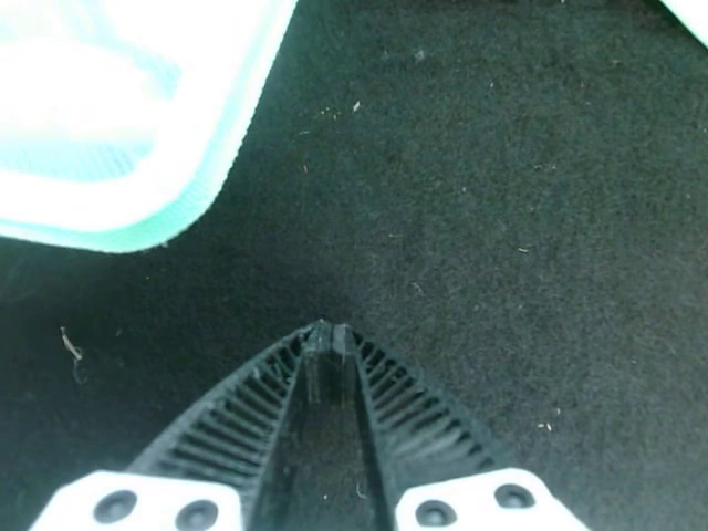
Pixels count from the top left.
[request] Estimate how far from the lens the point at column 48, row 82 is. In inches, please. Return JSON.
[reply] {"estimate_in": 6.5}
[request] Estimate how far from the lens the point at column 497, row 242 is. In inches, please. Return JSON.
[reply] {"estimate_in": 6.2}
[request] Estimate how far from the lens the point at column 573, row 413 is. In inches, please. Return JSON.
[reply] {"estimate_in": 5.9}
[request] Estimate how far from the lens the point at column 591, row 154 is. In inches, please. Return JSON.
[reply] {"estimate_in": 6.4}
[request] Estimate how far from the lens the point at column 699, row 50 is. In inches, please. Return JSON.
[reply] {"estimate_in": 6.5}
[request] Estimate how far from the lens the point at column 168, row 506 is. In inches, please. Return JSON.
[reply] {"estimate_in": 2.9}
